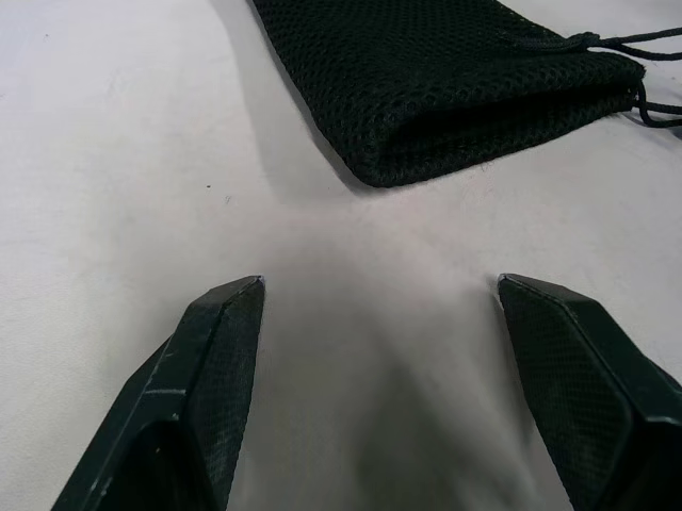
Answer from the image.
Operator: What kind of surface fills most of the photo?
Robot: A plain white surface
Operator: the depth at the pouch at pixel (458, 75)? A rough figure will do.
Robot: About 117 mm from the camera.
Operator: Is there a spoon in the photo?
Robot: No, there is no spoon in view.
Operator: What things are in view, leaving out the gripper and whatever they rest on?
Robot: A black mesh pouch with cords
